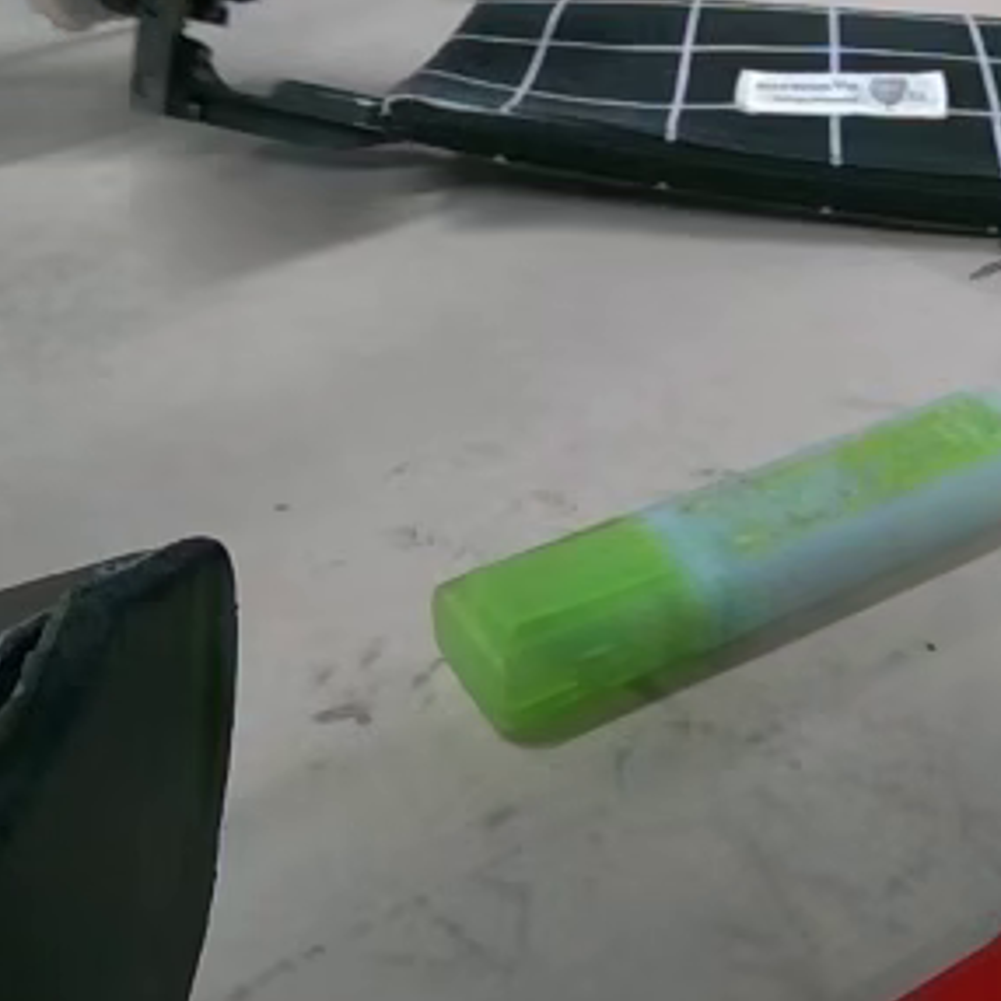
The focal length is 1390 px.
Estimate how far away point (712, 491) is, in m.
0.230
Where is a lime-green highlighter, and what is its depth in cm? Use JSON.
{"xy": [572, 628], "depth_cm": 20.6}
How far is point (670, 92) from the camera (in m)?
0.356
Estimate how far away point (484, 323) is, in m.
0.302
